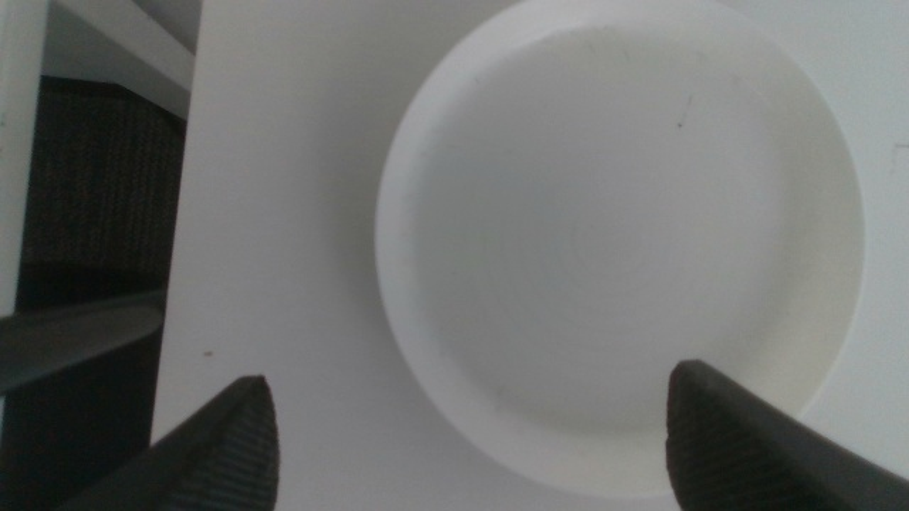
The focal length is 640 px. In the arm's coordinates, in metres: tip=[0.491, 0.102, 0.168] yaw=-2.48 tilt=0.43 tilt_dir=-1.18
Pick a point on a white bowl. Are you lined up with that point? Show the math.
White bowl: pixel (619, 222)
Spot straight below the gripper: (426, 352)
Gap right in the image ≈ 0.080 m
Gap up in the image ≈ 0.049 m
Image right, in the arm's axes = (cos(yaw), sin(yaw)) = (cos(-2.48), sin(-2.48)) = (-0.789, -0.614)
Image up, in the arm's axes = (-sin(yaw), cos(yaw)) = (0.614, -0.789)
Move = gap right · image right + gap up · image up = 0.080 · (-0.789, -0.614) + 0.049 · (0.614, -0.789) = (-0.033, -0.088) m
Goal = tip + move = (0.491, 0.102) + (-0.033, -0.088) = (0.458, 0.014) m
Length of the move = √((-0.033)² + (-0.088)²) = 0.094 m
Lined up (within 0.02 m)? 0.094 ≥ 0.02, so no
